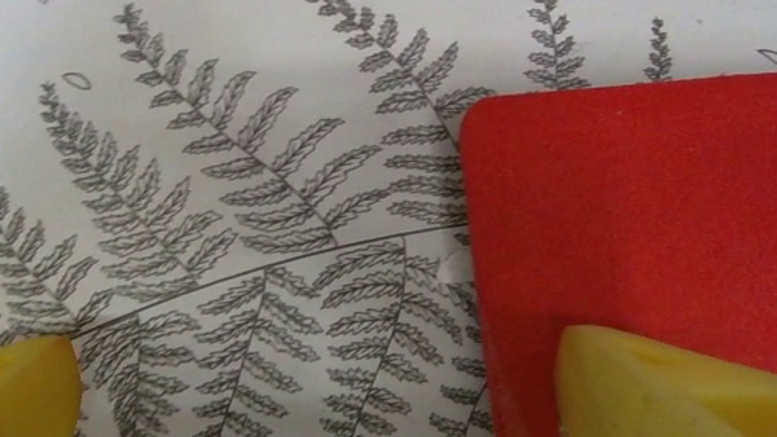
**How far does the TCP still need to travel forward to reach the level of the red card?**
15 mm

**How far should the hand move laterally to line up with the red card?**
right 52 mm

